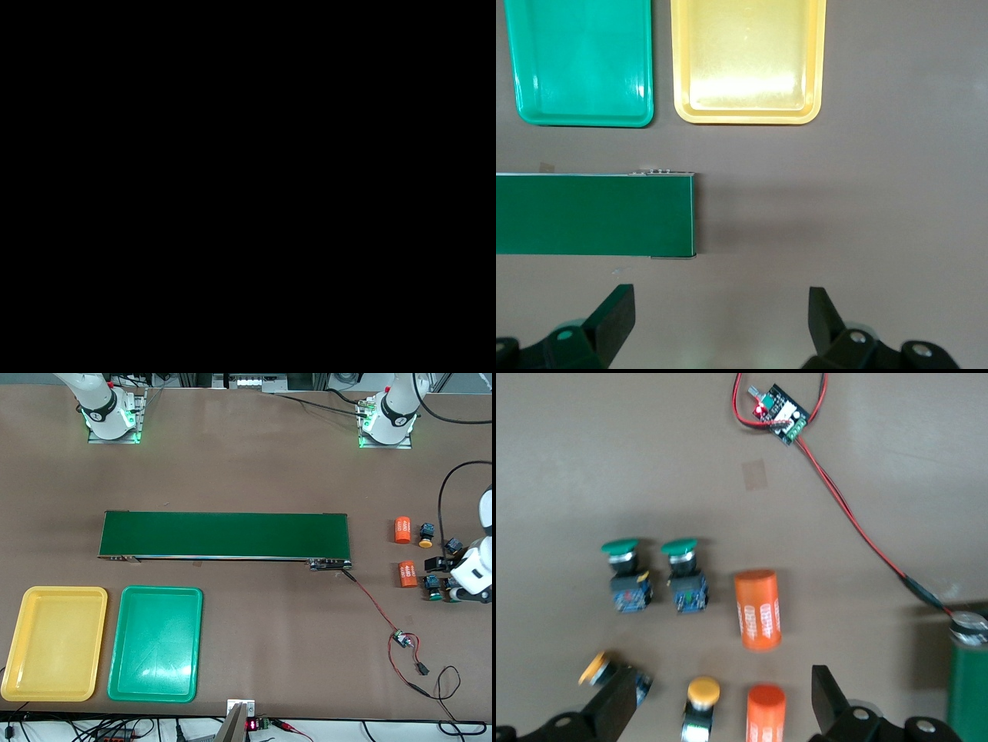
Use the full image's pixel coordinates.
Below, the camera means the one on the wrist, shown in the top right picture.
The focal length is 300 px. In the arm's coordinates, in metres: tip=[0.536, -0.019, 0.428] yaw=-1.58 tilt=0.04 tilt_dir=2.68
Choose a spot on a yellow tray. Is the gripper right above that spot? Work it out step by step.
Yellow tray: at (746, 115)
Going straight down, the gripper lands at: (739, 183)
Error right in the picture ≈ 0.013 m
Error up in the picture ≈ 0.128 m
Picture right, in the arm's axes = (cos(yaw), sin(yaw)) = (cos(-1.58), sin(-1.58)) = (-0.009, -1.000)
Picture up, in the arm's axes = (-sin(yaw), cos(yaw)) = (1.000, -0.009)
Move = error right * picture right + error up * picture up = 0.013 * (-0.009, -1.000) + 0.128 * (1.000, -0.009) = (0.128, -0.014) m
Target = tip + move = (0.536, -0.019) + (0.128, -0.014) = (0.664, -0.033) m
Distance to move = sqrt(0.128^2 + (-0.014)^2) = 0.129 m
Lined up (within 0.02 m)? 0.129 >= 0.02, so no
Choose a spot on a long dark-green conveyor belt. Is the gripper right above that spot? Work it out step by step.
Long dark-green conveyor belt: at (596, 215)
Going straight down, the gripper lands at: (739, 183)
Error right in the picture ≈ -0.258 m
Error up in the picture ≈ -0.047 m
Picture right, in the arm's axes = (cos(yaw), sin(yaw)) = (cos(-1.58), sin(-1.58)) = (-0.009, -1.000)
Picture up, in the arm's axes = (-sin(yaw), cos(yaw)) = (1.000, -0.009)
Move = error right * picture right + error up * picture up = -0.258 * (-0.009, -1.000) + (-0.047) * (1.000, -0.009) = (-0.045, 0.258) m
Target = tip + move = (0.536, -0.019) + (-0.045, 0.258) = (0.491, 0.239) m
Distance to move = sqrt((-0.045)^2 + 0.258^2) = 0.262 m
Lined up (within 0.02 m)? 0.262 >= 0.02, so no
